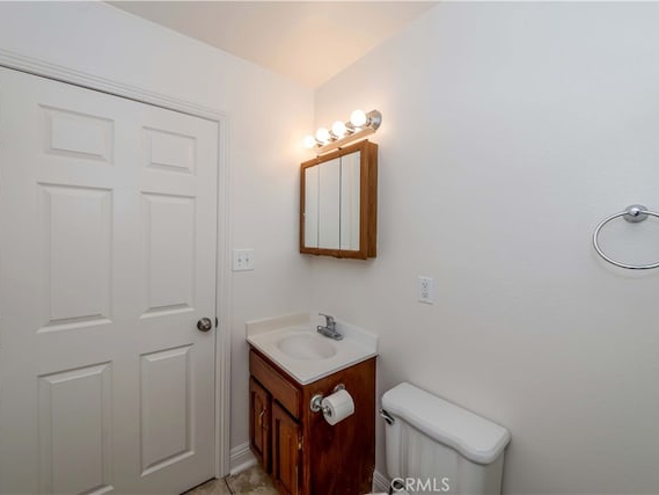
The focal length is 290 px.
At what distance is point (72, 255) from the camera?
117 cm

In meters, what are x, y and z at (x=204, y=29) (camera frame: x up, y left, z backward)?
(1.04, 0.60, -1.37)

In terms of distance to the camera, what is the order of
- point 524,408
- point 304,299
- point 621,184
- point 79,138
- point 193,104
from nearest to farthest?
point 621,184 < point 524,408 < point 79,138 < point 193,104 < point 304,299

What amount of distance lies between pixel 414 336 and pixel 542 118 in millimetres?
955

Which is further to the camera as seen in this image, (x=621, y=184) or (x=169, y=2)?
(x=169, y=2)

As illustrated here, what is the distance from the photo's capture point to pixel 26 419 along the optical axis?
1.11 metres

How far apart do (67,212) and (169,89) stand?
28.2 inches

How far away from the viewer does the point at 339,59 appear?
156cm

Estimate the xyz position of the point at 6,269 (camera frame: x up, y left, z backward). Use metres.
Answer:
(-0.08, 1.21, -1.06)

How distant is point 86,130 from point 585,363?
1.99m

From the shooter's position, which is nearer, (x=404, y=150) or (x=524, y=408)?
(x=524, y=408)

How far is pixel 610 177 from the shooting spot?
0.81 m

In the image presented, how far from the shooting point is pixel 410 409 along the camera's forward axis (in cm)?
111

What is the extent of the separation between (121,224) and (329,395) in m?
1.18

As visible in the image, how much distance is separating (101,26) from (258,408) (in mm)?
1935

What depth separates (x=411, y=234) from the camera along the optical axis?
131 centimetres

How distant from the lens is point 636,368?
786 mm

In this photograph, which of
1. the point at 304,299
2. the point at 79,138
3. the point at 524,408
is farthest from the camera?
the point at 304,299

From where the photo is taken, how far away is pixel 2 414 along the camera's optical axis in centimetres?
108

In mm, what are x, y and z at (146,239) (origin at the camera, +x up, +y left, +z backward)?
(38, 851, -1324)

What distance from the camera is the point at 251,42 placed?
4.75 ft

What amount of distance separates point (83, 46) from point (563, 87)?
180 centimetres

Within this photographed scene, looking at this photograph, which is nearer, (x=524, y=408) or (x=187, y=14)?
(x=524, y=408)
